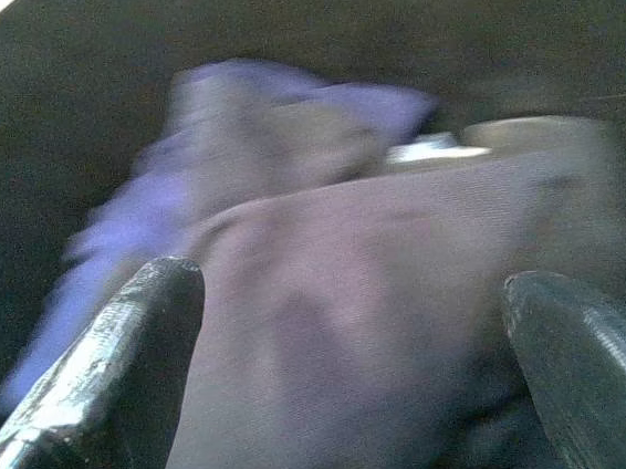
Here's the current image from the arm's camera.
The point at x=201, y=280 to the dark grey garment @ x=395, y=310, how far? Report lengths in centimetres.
~5.5 centimetres
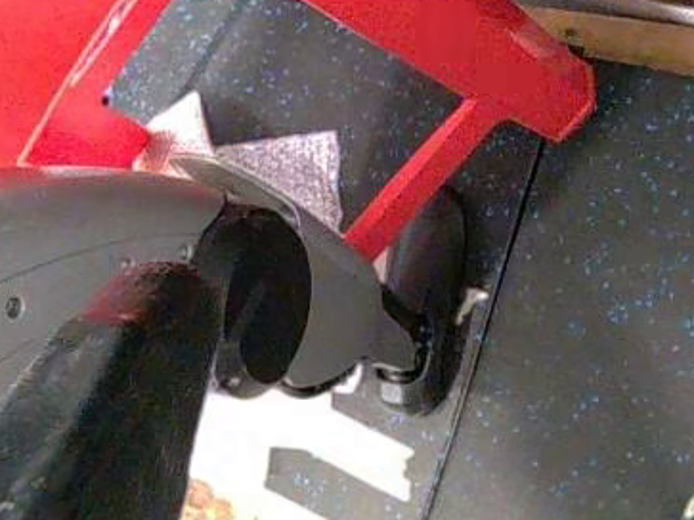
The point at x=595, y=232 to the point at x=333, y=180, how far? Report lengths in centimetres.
~24.0 centimetres
